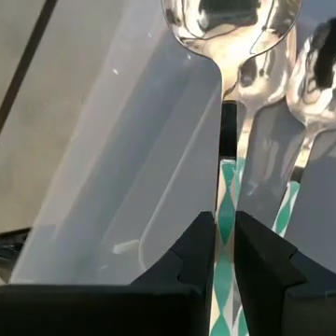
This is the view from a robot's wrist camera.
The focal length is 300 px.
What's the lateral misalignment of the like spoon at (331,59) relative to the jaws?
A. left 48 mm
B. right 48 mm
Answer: B
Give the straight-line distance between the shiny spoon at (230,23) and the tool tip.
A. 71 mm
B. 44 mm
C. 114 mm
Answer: A
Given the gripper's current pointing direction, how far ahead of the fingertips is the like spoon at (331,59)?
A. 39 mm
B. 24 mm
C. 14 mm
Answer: A
